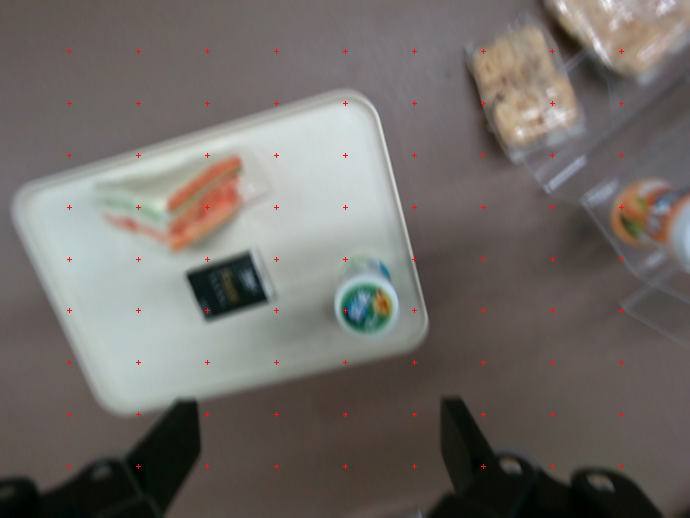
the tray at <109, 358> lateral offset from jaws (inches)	left by 10.3
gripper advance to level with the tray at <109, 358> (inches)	11.7
